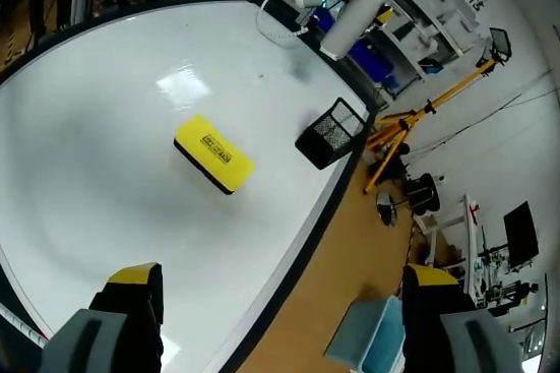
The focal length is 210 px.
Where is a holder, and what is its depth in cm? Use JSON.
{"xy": [333, 133], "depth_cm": 34.0}
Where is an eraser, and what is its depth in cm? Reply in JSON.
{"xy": [214, 153], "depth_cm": 25.8}
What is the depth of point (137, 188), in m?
0.211
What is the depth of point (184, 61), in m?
0.321
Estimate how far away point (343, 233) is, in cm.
145.7
